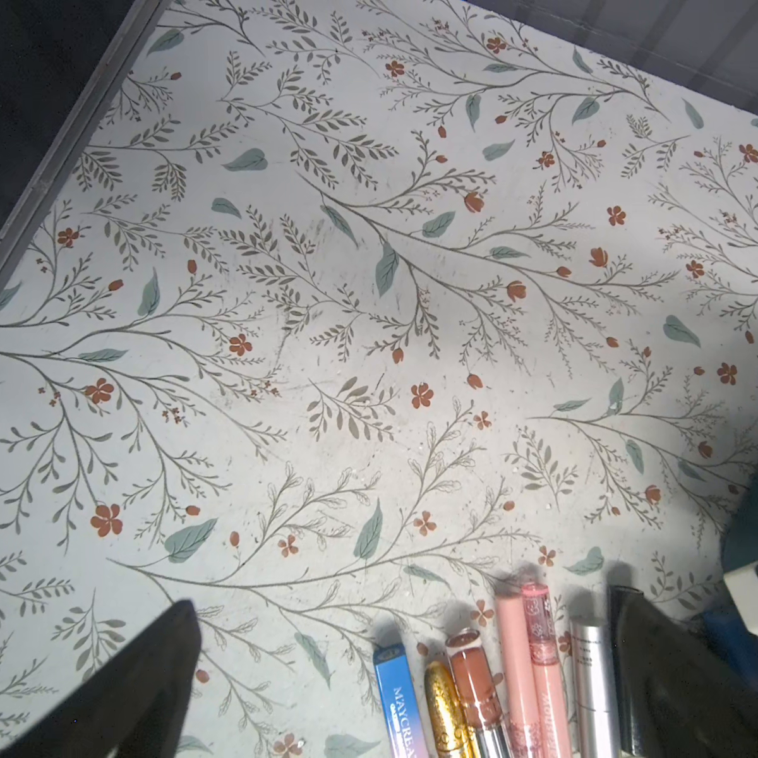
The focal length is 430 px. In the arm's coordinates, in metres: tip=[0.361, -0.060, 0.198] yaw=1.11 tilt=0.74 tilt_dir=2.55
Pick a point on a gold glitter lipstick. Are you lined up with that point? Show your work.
Gold glitter lipstick: pixel (450, 730)
Where the gripper would land, going straight down: (370, 541)
Error right in the picture ≈ 0.046 m
Error up in the picture ≈ -0.093 m
Picture right, in the arm's axes = (cos(yaw), sin(yaw)) = (cos(1.11), sin(1.11)) = (0.445, 0.896)
Picture up, in the arm's axes = (-sin(yaw), cos(yaw)) = (-0.896, 0.445)
Move = error right × picture right + error up × picture up = 0.046 × (0.445, 0.896) + (-0.093) × (-0.896, 0.445) = (0.104, 0.000) m
Target = tip + move = (0.361, -0.060) + (0.104, 0.000) = (0.465, -0.060) m
Distance to move = √(0.104² + 0.000²) = 0.104 m
Lined up (within 0.02 m)? 0.104 ≥ 0.02, so no
